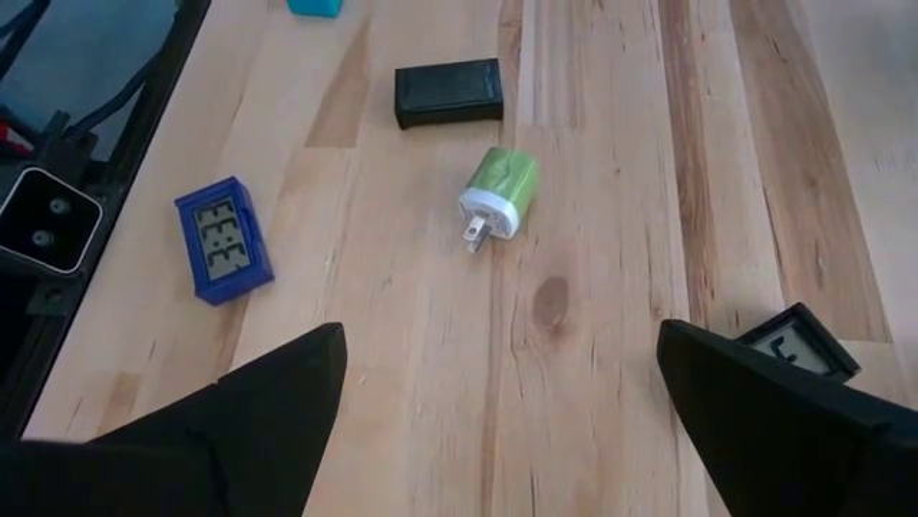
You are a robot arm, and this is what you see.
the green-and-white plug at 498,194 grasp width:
3.2 centimeters.
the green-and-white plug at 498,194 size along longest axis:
5.5 centimeters.
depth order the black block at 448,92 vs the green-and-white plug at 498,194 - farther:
The black block.
